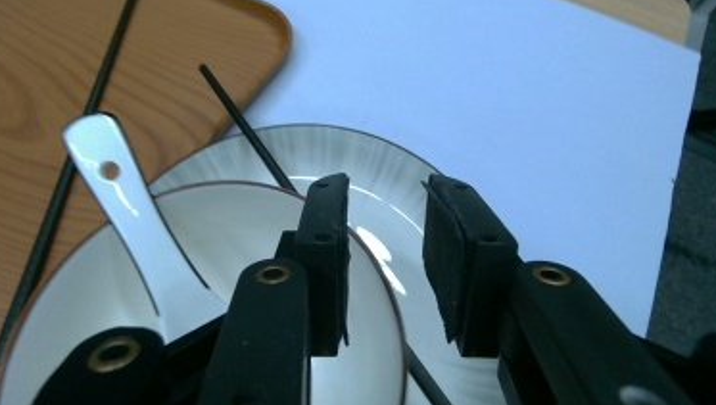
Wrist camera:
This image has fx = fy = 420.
Query: how much further is point (553, 25) than the plate near (329, 152) from the cam
Result: 8.4 centimetres
Query: I'd like the distance from the camera to the bowl near (233, 242).
Result: 16.8 centimetres
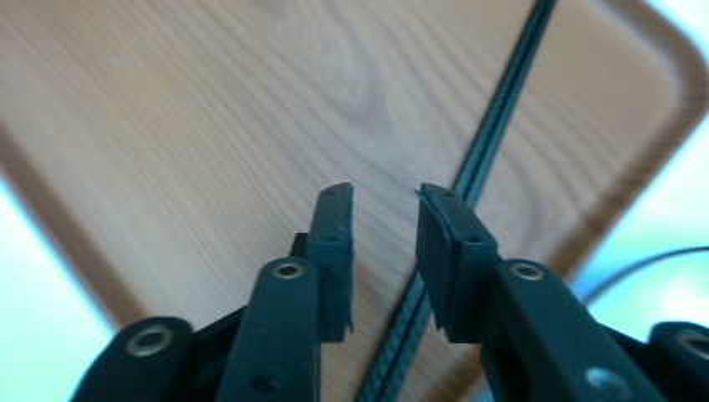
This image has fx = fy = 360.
Query: I'd like the distance from the camera to the chopsticks near (502, 118).
Result: 16.2 centimetres
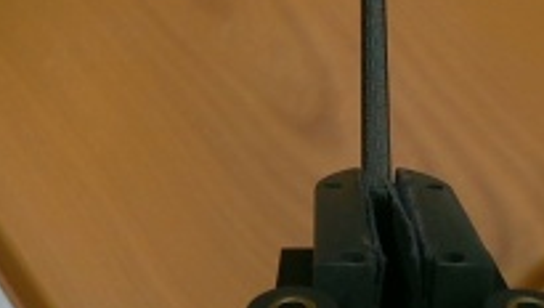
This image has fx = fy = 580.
Query: I'd like the distance from the camera to point (9, 213).
Result: 20.6 centimetres
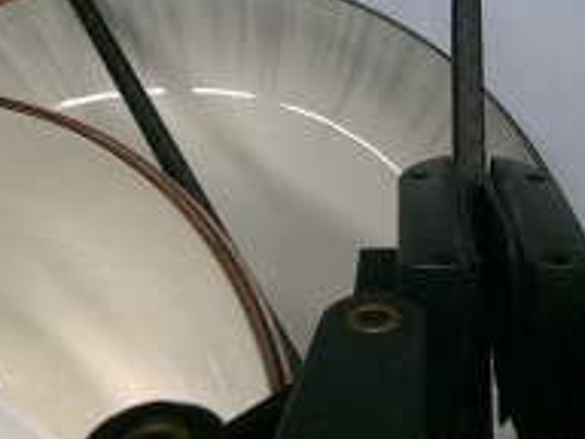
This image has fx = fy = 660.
Query: I'd like the distance from the camera to the plate near (287, 83).
Result: 16.7 centimetres
